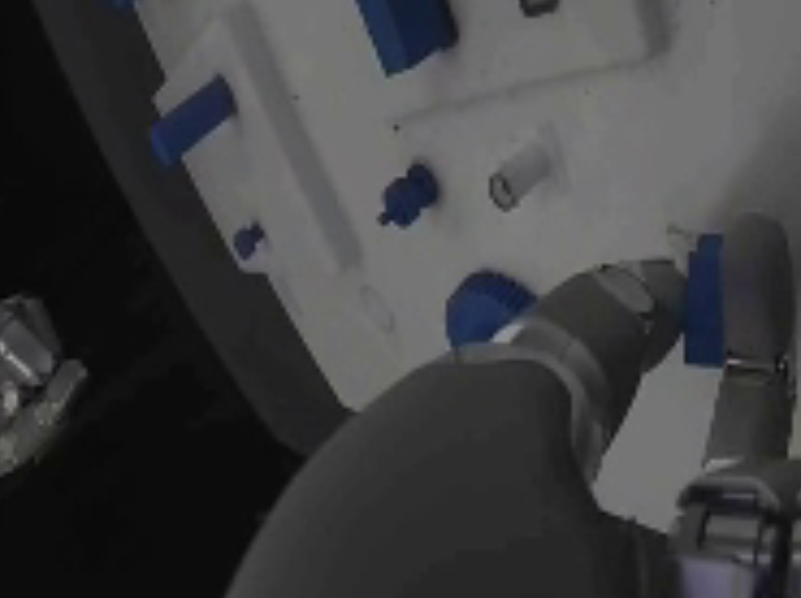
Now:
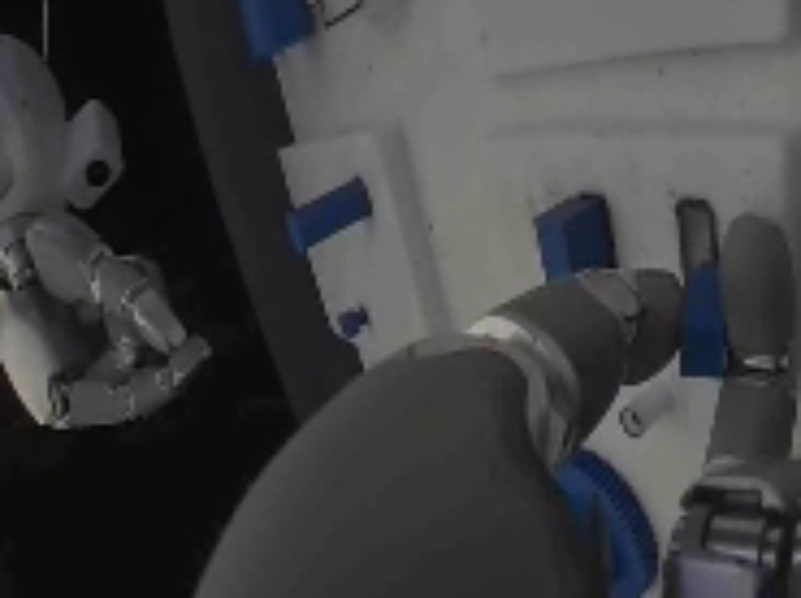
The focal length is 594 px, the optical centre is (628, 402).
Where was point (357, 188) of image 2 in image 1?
[218, 86]
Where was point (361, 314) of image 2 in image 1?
[255, 229]
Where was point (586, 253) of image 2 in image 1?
[410, 3]
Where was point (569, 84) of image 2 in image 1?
out of view
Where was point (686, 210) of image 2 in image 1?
out of view
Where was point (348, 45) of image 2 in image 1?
out of view
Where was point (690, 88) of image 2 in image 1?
out of view
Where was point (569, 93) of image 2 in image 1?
out of view
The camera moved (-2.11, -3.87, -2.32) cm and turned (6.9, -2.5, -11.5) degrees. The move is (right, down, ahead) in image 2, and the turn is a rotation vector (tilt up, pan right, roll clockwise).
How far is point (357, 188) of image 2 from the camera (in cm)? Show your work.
Match in image 1: (218, 86)
Lens distortion: too large to triangulate
Depth by eye ≈ 25.3 cm
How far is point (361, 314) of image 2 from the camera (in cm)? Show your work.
Match in image 1: (255, 229)
Lens distortion: too large to triangulate
Depth by eye ≈ 31.7 cm
